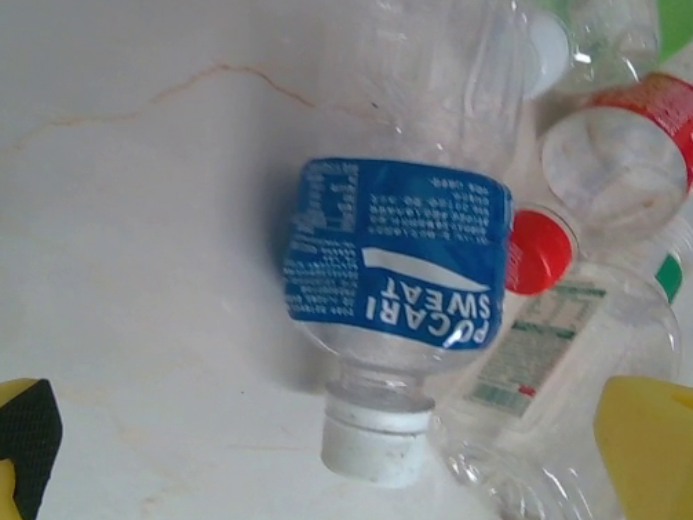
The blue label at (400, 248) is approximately 6cm in width.
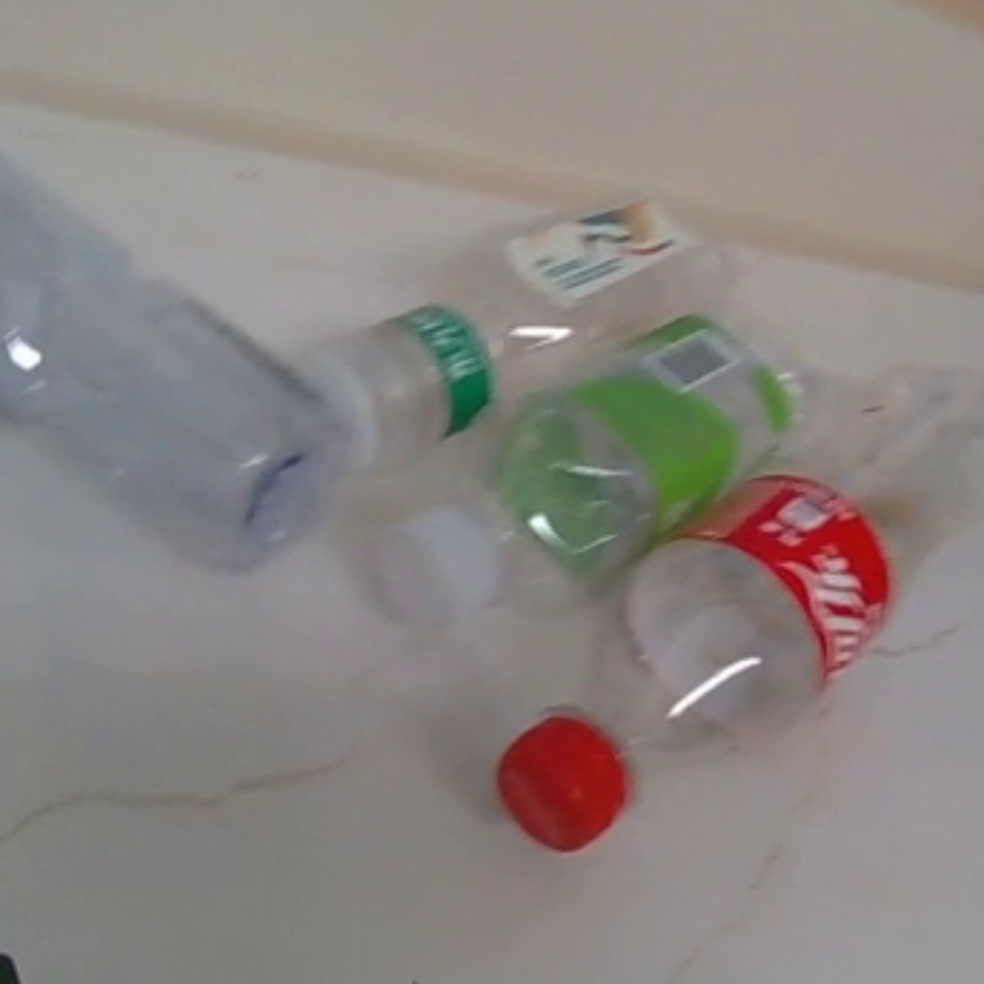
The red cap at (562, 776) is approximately 3cm in width.
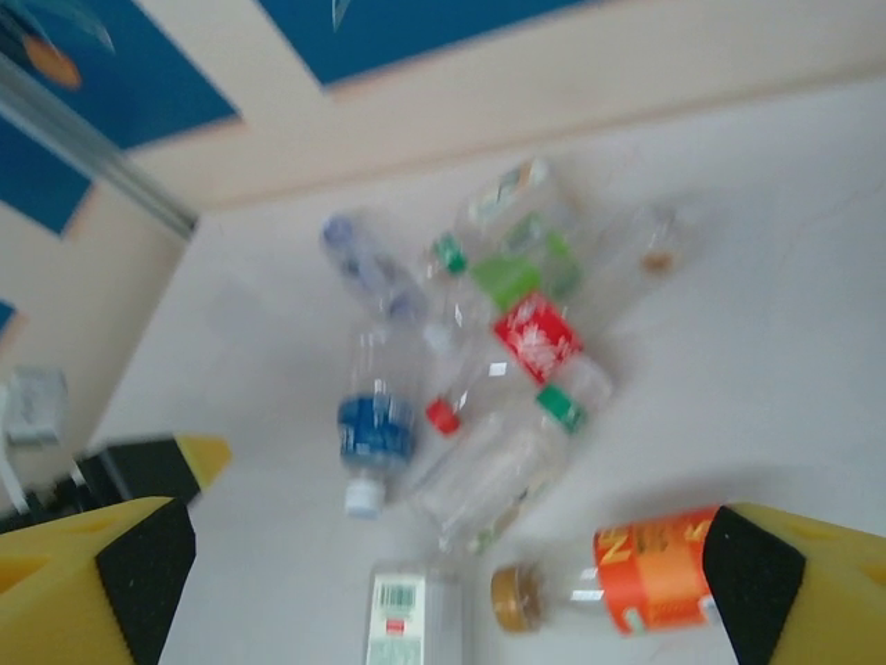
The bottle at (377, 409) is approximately 6cm in width.
